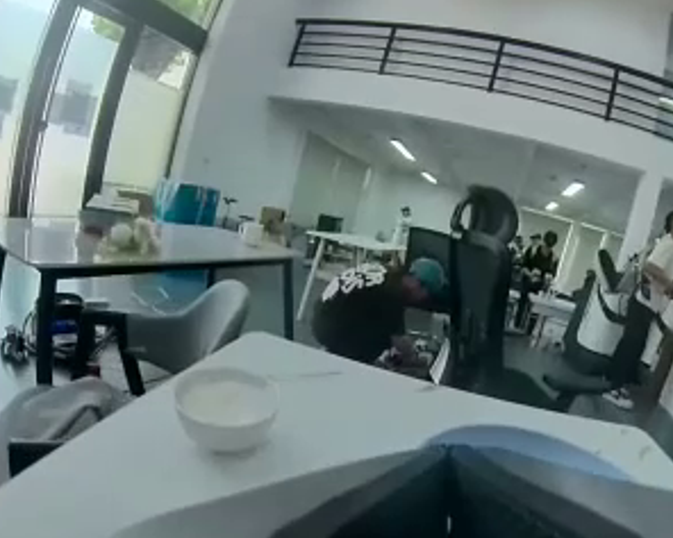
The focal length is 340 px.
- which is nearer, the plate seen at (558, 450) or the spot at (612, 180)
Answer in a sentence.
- Between the plate seen at (558, 450) and the spot at (612, 180), the one that comes first in depth is the plate seen at (558, 450).
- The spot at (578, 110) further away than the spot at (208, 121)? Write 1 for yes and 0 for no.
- 0
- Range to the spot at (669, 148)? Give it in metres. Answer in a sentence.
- The spot at (669, 148) has a depth from the camera of 2.64 m.
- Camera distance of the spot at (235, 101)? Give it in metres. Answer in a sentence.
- Relative to the camera, the spot at (235, 101) sits at a depth of 4.63 m.
